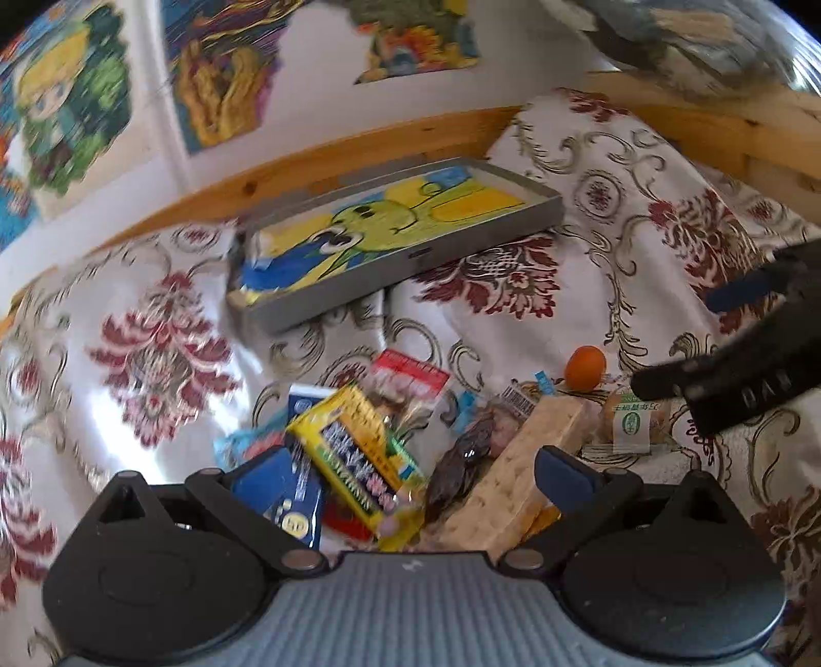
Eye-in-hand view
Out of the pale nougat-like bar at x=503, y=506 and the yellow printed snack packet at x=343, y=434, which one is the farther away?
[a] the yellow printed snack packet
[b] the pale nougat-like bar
[a] the yellow printed snack packet
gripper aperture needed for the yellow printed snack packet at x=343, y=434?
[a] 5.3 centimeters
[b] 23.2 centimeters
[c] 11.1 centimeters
[a] 5.3 centimeters
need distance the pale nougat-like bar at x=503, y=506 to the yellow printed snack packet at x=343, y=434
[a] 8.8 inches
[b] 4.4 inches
[b] 4.4 inches
